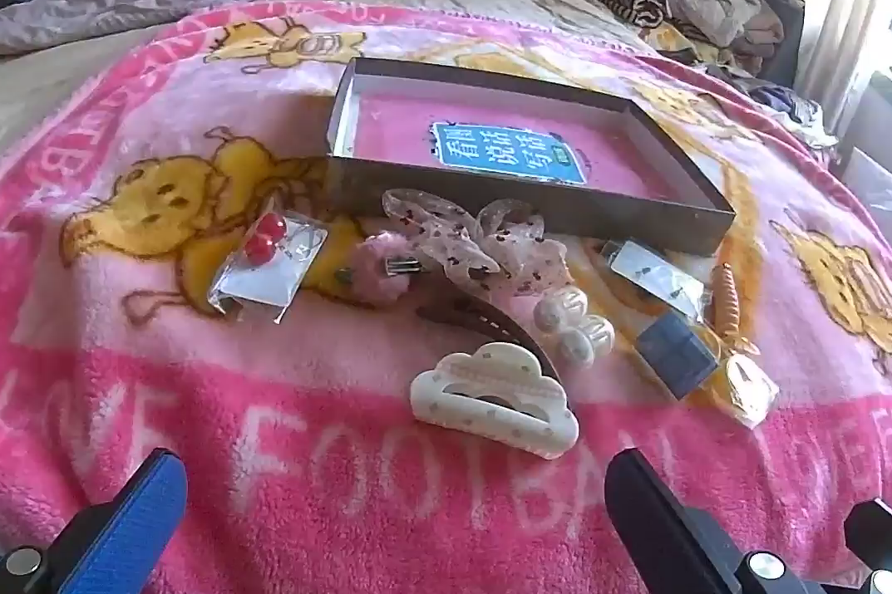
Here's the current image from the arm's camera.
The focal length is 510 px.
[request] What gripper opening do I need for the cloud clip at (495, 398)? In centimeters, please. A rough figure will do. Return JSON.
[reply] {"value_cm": 4}
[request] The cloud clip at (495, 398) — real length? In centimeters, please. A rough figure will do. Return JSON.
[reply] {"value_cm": 7}
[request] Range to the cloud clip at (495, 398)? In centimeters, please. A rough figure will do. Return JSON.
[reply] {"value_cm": 22}
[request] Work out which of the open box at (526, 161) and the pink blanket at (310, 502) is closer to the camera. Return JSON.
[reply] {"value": "pink blanket"}
